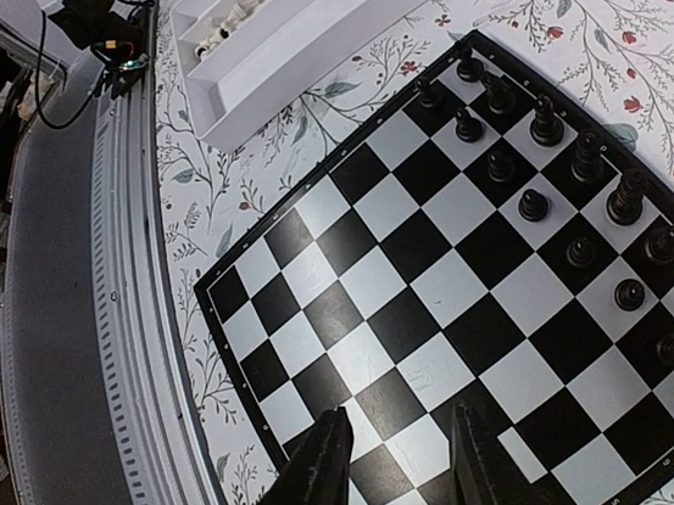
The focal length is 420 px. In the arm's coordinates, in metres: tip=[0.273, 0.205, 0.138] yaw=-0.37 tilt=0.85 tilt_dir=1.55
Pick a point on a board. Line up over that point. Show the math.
Board: at (402, 290)
Spot straight below the gripper: (481, 386)
Offset right in the picture ~ -0.040 m
Offset up in the picture ~ 0.054 m
Picture right, in the arm's axes = (cos(yaw), sin(yaw)) = (cos(-0.37), sin(-0.37)) = (0.932, -0.362)
Picture up, in the arm's axes = (-sin(yaw), cos(yaw)) = (0.362, 0.932)
Move = offset right * picture right + offset up * picture up = -0.040 * (0.932, -0.362) + 0.054 * (0.362, 0.932) = (-0.018, 0.065) m
Goal = tip + move = (0.273, 0.205) + (-0.018, 0.065) = (0.255, 0.270) m
Length of the move = sqrt((-0.018)**2 + 0.065**2) = 0.067 m
Lined up already (within 0.02 m)? 0.067 >= 0.02, so no
